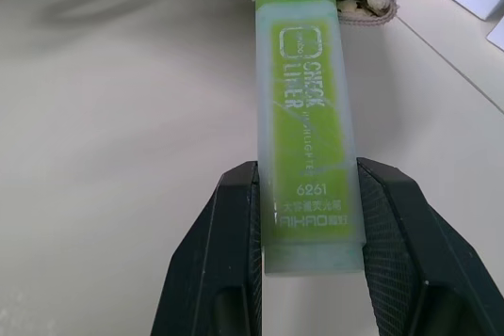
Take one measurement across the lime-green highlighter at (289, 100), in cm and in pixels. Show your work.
Real span ~ 2.3 cm
Edge pixels: (258, 102), (348, 98)
Apparent span = sqrt((348 - 258)**2 + (102 - 98)**2) = 90 px
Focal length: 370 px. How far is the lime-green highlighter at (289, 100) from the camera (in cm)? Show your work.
Depth = focal length * real span / apparent span = 370 * 2.3 / 90 = 9.5 cm
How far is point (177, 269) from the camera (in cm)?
6.2
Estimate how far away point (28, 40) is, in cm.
17.8
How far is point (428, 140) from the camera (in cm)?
20.1
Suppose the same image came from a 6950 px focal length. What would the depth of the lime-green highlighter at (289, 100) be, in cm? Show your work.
Depth = focal length * real span / apparent span = 6950 * 2.3 / 90 = 177.6 cm
